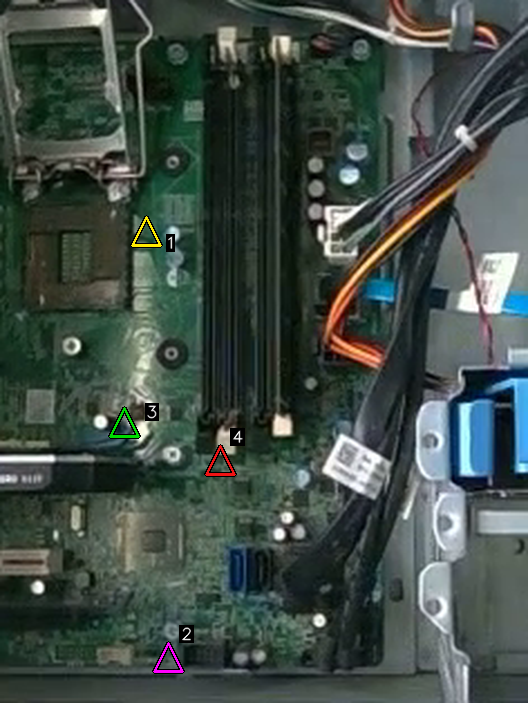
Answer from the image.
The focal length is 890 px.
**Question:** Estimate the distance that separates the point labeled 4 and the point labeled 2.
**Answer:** 76mm

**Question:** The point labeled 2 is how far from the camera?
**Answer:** 329mm

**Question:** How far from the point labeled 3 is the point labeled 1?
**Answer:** 74mm

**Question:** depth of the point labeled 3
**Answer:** 347mm

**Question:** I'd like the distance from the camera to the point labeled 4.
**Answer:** 339mm

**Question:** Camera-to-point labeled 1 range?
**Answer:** 358mm

